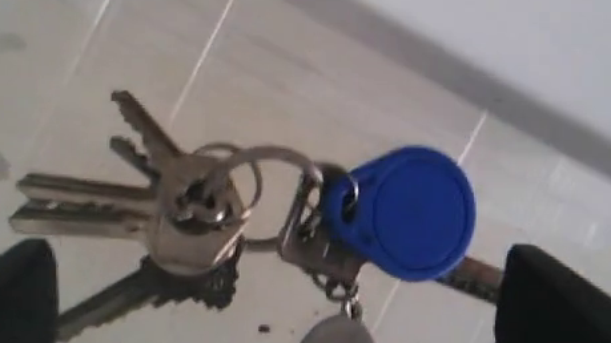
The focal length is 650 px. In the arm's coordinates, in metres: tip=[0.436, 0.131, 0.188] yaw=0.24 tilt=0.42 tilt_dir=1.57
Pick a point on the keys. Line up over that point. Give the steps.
Keys: pixel (301, 226)
Where the gripper would land: (271, 253)
Gap right in the image ≈ 0.007 m
Gap up in the image ≈ 0.007 m
Image right, in the arm's axes = (cos(yaw), sin(yaw)) = (cos(0.24), sin(0.24)) = (0.971, 0.238)
Image up, in the arm's axes = (-sin(yaw), cos(yaw)) = (-0.238, 0.971)
Move = gap right × image right + gap up × image up = 0.007 × (0.971, 0.238) + 0.007 × (-0.238, 0.971) = (0.005, 0.008) m
New position = tip + move = (0.436, 0.131) + (0.005, 0.008) = (0.441, 0.139) m
Length of the move = √(0.005² + 0.008²) = 0.009 m
Lined up to begin with (within 0.02 m)? 0.009 < 0.02, so yes
